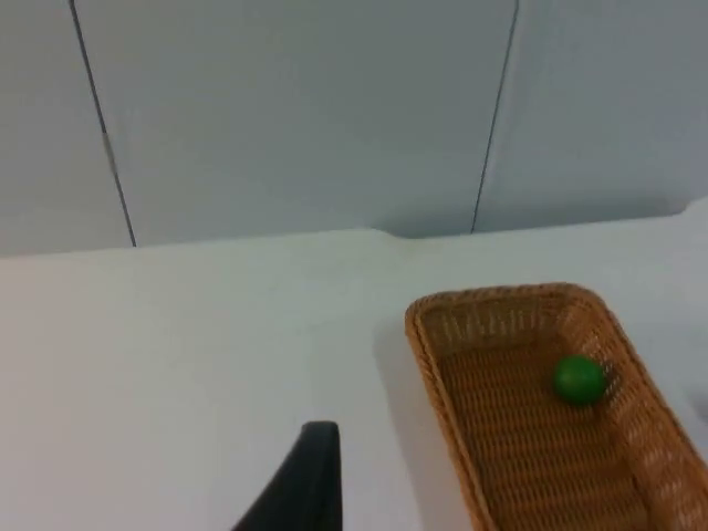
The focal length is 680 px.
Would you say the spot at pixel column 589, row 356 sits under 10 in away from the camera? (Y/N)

N.

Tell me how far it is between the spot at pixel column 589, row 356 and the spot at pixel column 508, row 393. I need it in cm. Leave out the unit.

8.4

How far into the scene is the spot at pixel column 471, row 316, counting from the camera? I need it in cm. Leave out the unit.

64.5

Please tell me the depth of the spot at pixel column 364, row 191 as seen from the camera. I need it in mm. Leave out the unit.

793

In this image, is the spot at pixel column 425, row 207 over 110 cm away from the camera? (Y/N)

N.

